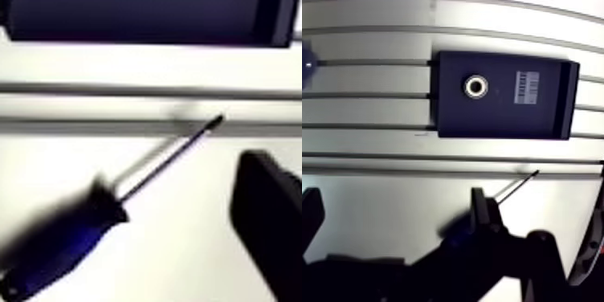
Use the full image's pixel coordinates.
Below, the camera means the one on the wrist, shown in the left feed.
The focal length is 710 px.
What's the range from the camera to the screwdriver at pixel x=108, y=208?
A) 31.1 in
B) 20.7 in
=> B
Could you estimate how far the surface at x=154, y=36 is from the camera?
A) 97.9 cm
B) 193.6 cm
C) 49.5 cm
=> C
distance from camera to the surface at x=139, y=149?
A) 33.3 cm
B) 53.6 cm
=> B
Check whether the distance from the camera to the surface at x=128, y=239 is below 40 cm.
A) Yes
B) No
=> B
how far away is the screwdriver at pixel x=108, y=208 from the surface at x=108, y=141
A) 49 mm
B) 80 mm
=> A
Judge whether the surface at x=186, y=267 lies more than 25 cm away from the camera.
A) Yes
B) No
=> A
